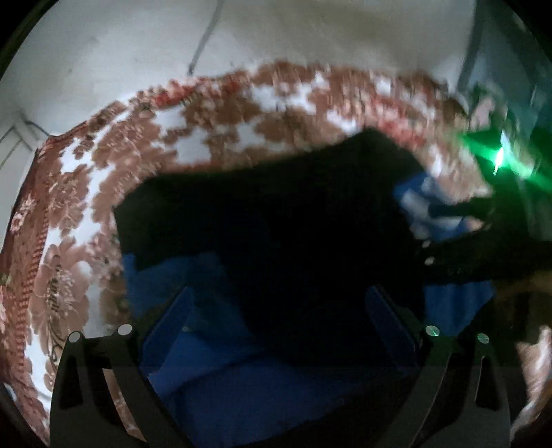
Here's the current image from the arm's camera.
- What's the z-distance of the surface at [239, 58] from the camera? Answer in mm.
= 524
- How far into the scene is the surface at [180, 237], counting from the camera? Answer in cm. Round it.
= 22
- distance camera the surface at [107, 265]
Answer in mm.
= 224
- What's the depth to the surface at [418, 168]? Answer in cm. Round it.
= 32
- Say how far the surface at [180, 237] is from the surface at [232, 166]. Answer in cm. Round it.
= 18
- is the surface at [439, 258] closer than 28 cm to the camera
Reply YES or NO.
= YES
